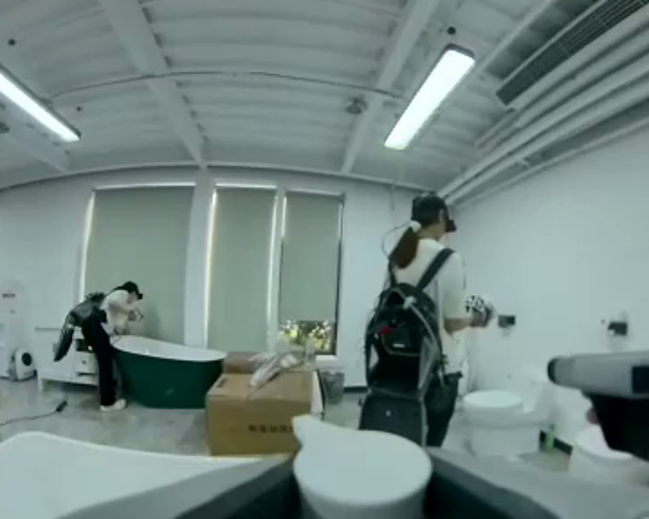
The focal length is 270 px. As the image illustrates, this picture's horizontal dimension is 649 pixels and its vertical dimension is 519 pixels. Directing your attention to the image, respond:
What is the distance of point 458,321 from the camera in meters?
1.02

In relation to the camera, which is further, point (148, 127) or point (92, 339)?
point (148, 127)

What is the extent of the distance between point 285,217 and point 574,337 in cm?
329.4

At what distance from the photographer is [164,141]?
9.650 ft

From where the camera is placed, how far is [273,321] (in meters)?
3.20

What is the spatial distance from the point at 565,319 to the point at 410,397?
6.220ft

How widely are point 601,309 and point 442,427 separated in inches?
66.60

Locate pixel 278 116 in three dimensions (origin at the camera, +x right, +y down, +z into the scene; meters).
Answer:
(-0.461, -1.431, 2.651)

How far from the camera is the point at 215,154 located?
10.381ft

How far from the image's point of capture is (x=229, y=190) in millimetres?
3400

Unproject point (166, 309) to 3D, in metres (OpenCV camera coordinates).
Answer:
(-1.895, 0.530, 3.011)

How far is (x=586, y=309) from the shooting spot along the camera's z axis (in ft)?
5.17

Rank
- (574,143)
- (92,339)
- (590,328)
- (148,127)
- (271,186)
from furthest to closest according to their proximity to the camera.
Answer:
(271,186) > (148,127) > (92,339) > (574,143) > (590,328)

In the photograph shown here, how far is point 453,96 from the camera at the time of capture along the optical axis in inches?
83.78

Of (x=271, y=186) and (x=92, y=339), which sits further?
(x=271, y=186)

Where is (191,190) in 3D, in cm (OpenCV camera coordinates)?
(-162.7, -89.4, 327.6)

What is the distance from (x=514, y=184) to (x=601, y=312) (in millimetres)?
1665

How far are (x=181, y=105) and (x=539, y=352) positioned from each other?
3.98 meters

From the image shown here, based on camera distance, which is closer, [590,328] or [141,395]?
[590,328]

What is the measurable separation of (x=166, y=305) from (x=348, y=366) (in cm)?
235.2

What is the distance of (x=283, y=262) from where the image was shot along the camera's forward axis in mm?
3382

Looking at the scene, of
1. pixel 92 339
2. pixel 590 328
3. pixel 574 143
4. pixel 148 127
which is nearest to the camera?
pixel 590 328

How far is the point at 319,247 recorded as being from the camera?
11.384ft
